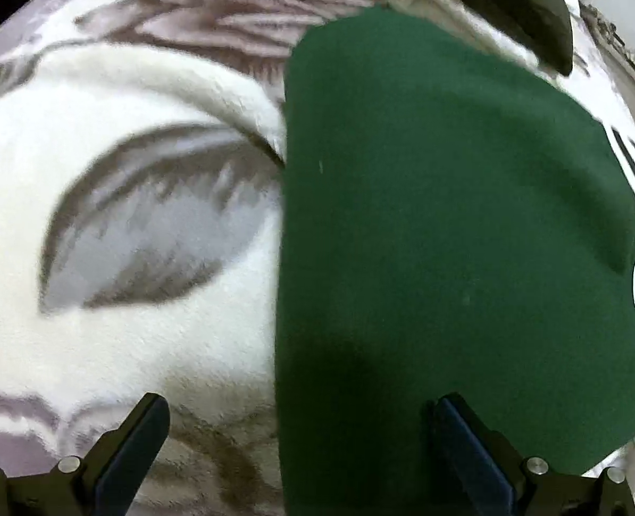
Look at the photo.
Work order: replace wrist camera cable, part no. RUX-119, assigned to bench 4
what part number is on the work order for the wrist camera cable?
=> RUX-119
Am I right that pixel x=379, y=81 is closer to the camera than pixel x=562, y=271, or not? Answer in JSON.
=> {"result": false}
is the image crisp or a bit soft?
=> a bit soft
what depth is pixel x=356, y=451 at
Report lengths in cm. Answer in JSON.
=> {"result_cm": 9.9}
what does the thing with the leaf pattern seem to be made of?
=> soft, plush fabric
Let me know whether the dark green garment at x=445, y=269 is farther from the camera than 20 cm. Answer in JSON.
=> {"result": false}
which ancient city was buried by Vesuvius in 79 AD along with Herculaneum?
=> Pompeii was buried by the eruption.
For this image, determine the depth of pixel x=204, y=343. Report lengths in cm. Answer in JSON.
=> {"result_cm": 16.5}
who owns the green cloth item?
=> can't tell from the photo
